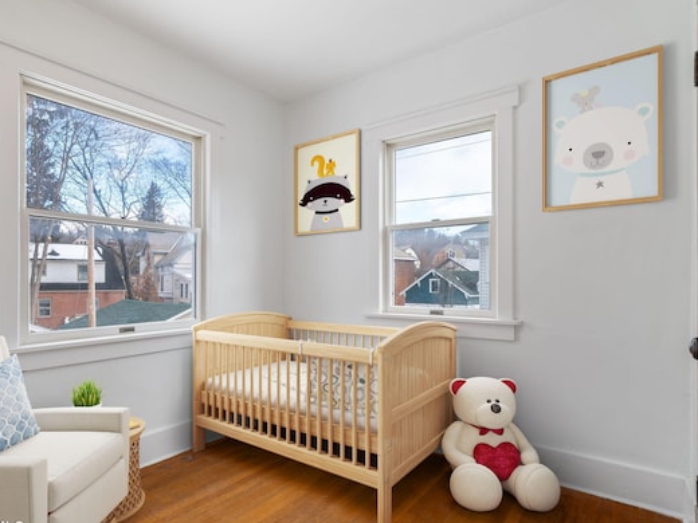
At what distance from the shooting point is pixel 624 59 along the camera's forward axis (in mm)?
2281

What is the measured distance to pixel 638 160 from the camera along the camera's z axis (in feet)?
7.38

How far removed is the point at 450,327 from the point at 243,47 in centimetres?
211

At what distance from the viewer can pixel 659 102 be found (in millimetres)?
2201

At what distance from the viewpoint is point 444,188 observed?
291cm

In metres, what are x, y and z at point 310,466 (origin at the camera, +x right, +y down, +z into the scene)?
(-0.21, 1.13, 2.43)

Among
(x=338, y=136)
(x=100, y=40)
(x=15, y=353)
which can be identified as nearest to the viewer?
(x=15, y=353)

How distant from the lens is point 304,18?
2.47 meters

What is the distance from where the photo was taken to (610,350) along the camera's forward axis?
230 cm

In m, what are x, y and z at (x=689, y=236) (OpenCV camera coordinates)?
(1.54, -0.11, 2.15)

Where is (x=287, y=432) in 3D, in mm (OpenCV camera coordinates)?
(-325, 900, 2314)

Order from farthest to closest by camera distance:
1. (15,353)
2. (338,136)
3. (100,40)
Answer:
(338,136) > (100,40) > (15,353)

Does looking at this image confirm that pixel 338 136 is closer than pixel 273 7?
No

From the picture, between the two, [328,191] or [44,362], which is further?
[328,191]

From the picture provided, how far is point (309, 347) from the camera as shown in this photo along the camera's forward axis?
2.22m

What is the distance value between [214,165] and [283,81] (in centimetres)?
82

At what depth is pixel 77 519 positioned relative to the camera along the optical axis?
1.53 meters

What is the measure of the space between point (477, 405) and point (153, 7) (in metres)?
2.67

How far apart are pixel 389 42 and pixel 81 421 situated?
2.62 meters

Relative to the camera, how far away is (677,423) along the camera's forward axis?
215 centimetres

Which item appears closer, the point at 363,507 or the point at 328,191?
the point at 363,507

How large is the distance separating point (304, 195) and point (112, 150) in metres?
1.39

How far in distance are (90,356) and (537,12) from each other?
303 centimetres
